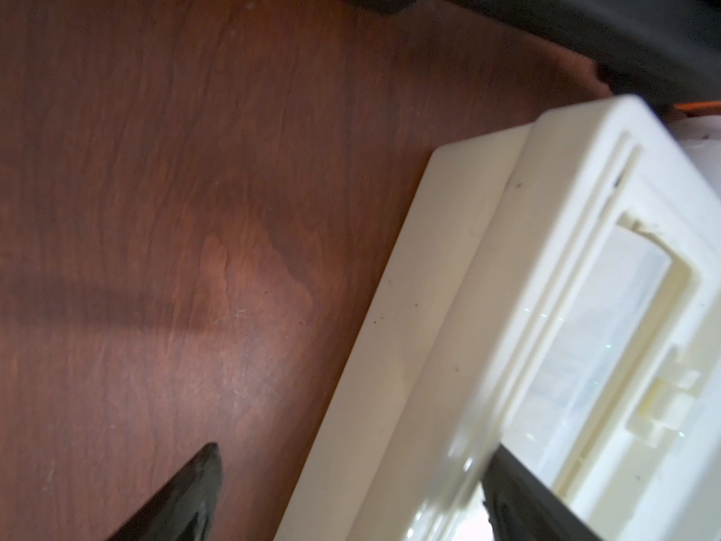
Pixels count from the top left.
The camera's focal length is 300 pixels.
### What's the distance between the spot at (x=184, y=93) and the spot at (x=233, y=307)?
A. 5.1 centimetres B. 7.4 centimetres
B

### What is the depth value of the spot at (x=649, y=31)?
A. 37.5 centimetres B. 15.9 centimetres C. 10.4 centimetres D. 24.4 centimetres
C

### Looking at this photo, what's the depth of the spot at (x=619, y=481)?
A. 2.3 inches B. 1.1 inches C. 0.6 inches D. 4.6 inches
D

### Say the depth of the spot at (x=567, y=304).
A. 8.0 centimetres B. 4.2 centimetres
A

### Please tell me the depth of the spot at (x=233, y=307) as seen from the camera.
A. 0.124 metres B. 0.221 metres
A

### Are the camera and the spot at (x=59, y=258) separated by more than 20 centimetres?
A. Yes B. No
B

